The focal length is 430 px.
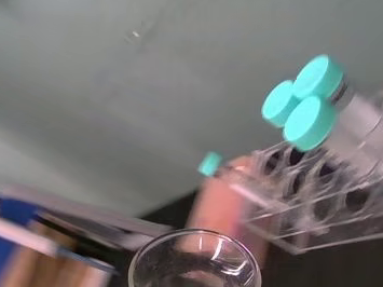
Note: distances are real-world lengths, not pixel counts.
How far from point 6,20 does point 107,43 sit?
182 mm

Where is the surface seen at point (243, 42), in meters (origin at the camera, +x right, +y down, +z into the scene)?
(0.075, -0.148, 0.624)

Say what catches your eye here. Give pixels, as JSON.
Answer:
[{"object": "beaker", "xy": [193, 275]}]

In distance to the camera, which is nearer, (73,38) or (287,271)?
(287,271)

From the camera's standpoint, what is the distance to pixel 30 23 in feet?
2.241

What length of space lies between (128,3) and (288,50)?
241 mm

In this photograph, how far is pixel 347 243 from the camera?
388mm

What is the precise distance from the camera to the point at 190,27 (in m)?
0.623

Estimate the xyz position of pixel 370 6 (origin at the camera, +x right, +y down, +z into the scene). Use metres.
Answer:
(0.220, -0.170, 0.536)

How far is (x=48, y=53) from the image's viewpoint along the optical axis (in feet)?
2.422

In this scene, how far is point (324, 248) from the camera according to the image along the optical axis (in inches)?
16.24

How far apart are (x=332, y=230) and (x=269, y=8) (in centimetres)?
30.5

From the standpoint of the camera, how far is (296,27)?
1.911 feet

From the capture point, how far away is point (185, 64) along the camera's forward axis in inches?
27.07

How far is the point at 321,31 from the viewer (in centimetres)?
58.0

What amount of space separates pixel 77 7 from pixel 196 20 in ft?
0.607

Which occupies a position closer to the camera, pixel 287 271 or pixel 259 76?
pixel 287 271
